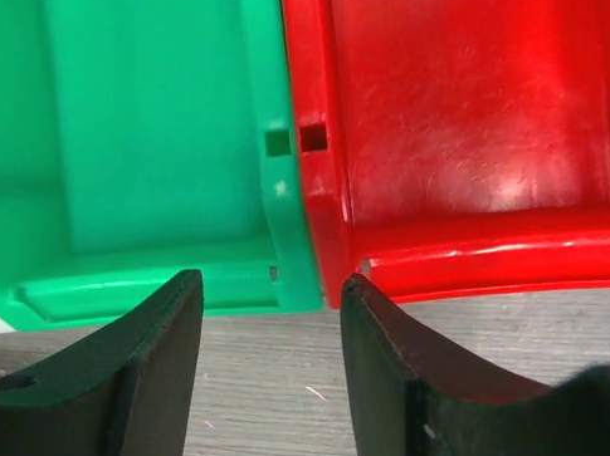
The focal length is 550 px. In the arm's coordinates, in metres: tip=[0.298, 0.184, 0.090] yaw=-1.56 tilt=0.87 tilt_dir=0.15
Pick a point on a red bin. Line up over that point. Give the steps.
Red bin: at (550, 55)
Going straight down, the gripper lands at: (281, 275)
Gap right in the image ≈ 0.095 m
Gap up in the image ≈ 0.078 m
Image right, in the arm's axes = (cos(yaw), sin(yaw)) = (cos(-1.56), sin(-1.56)) = (0.011, -1.000)
Image up, in the arm's axes = (-sin(yaw), cos(yaw)) = (1.000, 0.011)
Move = gap right × image right + gap up × image up = 0.095 × (0.011, -1.000) + 0.078 × (1.000, 0.011) = (0.079, -0.094) m
Goal = tip + move = (0.298, 0.184) + (0.079, -0.094) = (0.377, 0.090) m
Length of the move = √(0.079² + (-0.094)²) = 0.123 m
Lined up before the move (within 0.02 m)? 0.123 ≥ 0.02, so no
